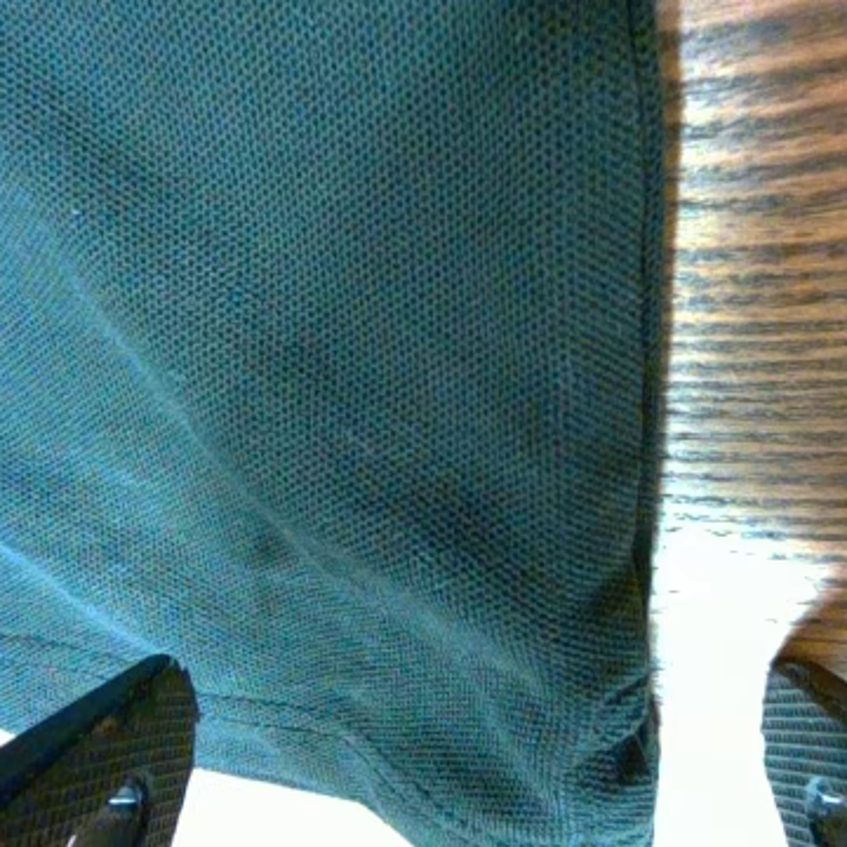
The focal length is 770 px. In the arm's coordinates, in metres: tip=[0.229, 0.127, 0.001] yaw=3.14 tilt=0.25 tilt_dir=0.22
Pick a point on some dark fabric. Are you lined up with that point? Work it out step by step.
Dark fabric: at (194, 262)
Where the gripper would land: (485, 672)
Gap right in the picture ≈ -0.034 m
Gap up in the picture ≈ 0.051 m
Picture right, in the arm's axes = (cos(yaw), sin(yaw)) = (cos(3.14), sin(3.14)) = (-1.000, 0.002)
Picture up, in the arm's axes = (-sin(yaw), cos(yaw)) = (-0.002, -1.000)
Move = gap right · picture right + gap up · picture up = -0.034 · (-1.000, 0.002) + 0.051 · (-0.002, -1.000) = (0.034, -0.051) m
Goal = tip + move = (0.229, 0.127) + (0.034, -0.051) = (0.263, 0.076) m
Length of the move = √(0.034² + (-0.051)²) = 0.061 m
Lined up (within 0.02 m)? 0.061 ≥ 0.02, so no
